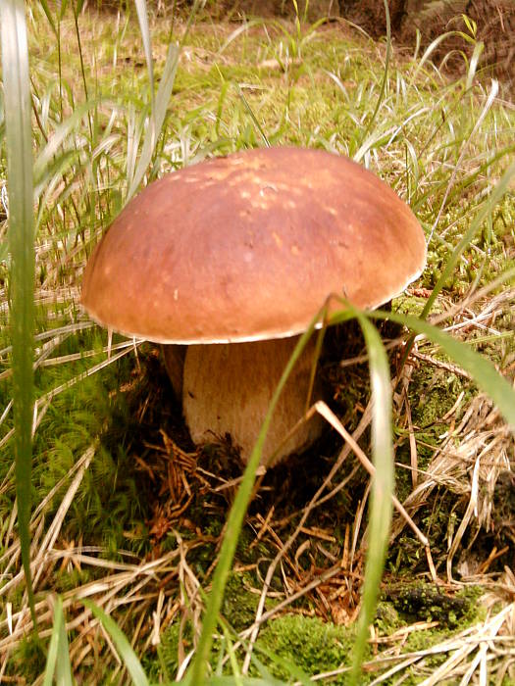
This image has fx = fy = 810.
how wide would u say the mushroom stem is
Edge to edge, the mushroom stem spans 2.1 inches.
What distance separates the brown mushroom cap from the camera?
Looking through the camera, the brown mushroom cap is about 11.4 inches away.
Please estimate the real-world length of the brown mushroom cap, taking its longest visible dimension.
Physically, the brown mushroom cap is about 4.8 inches in length.
How far is the mushroom stem @ (249, 394) to the brown mushroom cap @ (250, 247)?
As the crow flies, the mushroom stem @ (249, 394) to the brown mushroom cap @ (250, 247) is 3.6 inches.
